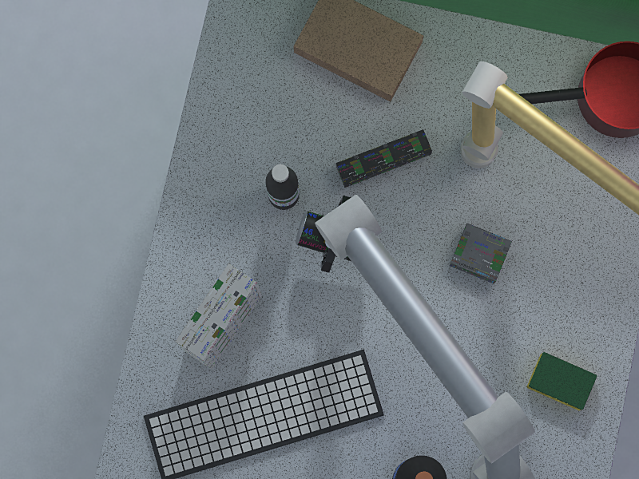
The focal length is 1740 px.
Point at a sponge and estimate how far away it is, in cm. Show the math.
Position in the image: (561, 381)
Endpoints: (534, 369), (589, 393)
Apparent size = √((589 - 534)² + (393 - 369)²) = 60 px
Real size ≈ 11.1 cm
Depth = focal length · real size / apparent size = 1740 · 11.1 / 60 = 321.9 cm
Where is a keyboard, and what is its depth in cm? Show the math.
Position in the image: (263, 415)
Endpoints: (153, 449), (373, 382)
Apparent size = √((373 - 153)² + (449 - 382)²) = 230 px
Real size ≈ 43.2 cm
Depth = focal length · real size / apparent size = 1740 · 43.2 / 230 = 326.8 cm
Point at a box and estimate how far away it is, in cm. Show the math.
Position in the image: (480, 253)
Endpoints: (458, 244), (503, 262)
Apparent size = √((503 - 458)² + (262 - 244)²) = 48 px
Real size ≈ 9.0 cm
Depth = focal length · real size / apparent size = 1740 · 9.0 / 48 = 326.2 cm
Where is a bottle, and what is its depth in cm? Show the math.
Position in the image: (282, 187)
Endpoints: (267, 189), (298, 184)
Apparent size = √((298 - 267)² + (189 - 184)²) = 31 px
Real size ≈ 5.7 cm
Depth = focal length · real size / apparent size = 1740 · 5.7 / 31 = 319.9 cm
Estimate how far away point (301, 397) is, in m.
3.27
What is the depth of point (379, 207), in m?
3.34
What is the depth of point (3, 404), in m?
4.11
